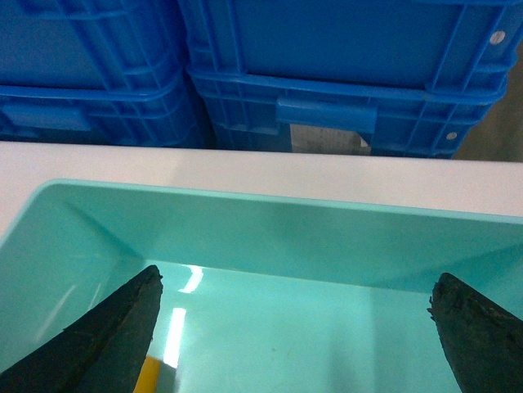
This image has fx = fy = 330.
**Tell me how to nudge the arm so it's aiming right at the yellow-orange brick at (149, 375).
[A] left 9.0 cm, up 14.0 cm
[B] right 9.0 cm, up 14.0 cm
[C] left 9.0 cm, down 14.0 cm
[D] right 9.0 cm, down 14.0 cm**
C

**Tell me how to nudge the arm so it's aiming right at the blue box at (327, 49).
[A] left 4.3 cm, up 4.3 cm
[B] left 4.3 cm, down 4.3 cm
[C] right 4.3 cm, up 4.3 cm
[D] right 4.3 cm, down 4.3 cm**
C

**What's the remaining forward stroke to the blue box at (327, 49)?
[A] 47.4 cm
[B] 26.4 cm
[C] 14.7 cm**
B

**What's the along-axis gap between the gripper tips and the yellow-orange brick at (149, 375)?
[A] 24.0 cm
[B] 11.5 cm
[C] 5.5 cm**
C

